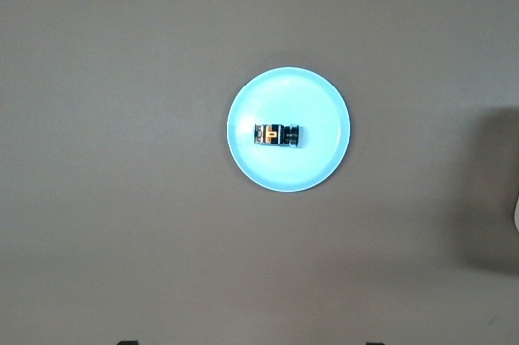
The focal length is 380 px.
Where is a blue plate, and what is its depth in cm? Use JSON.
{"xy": [288, 96], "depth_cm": 58.1}
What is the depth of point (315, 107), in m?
0.58
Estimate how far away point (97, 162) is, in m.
0.63
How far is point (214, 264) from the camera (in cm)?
64.2
